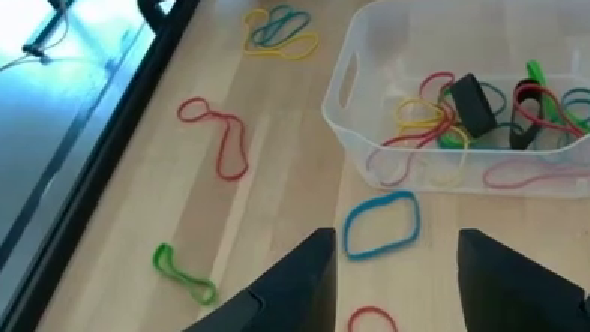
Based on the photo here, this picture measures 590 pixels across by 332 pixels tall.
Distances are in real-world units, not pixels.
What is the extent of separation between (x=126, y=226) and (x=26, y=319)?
10.3 centimetres

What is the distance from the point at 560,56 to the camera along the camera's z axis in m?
0.39

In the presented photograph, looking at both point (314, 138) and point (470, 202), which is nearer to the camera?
point (470, 202)

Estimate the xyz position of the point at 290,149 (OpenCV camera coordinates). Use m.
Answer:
(-0.003, -0.015, 0.434)

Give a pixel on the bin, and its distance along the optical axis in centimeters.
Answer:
(484,87), 39.9 centimeters

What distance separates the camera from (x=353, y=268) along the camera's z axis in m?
0.34

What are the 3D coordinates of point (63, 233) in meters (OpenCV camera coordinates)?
(-0.203, 0.060, 0.447)

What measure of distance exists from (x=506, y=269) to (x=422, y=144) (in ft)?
1.01

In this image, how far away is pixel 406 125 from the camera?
400 mm

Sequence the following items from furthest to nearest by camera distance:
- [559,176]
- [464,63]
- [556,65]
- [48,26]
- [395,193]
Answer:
[48,26] → [464,63] → [556,65] → [395,193] → [559,176]

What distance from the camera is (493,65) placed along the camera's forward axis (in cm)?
41.3

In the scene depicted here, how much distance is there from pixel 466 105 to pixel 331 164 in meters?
0.12

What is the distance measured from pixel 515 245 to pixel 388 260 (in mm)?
86

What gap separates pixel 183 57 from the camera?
23.03 inches

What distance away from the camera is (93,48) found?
2.56 m

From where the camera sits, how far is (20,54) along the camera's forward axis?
2775 mm

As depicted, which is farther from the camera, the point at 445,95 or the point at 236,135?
the point at 236,135

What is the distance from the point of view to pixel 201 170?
45.6 cm
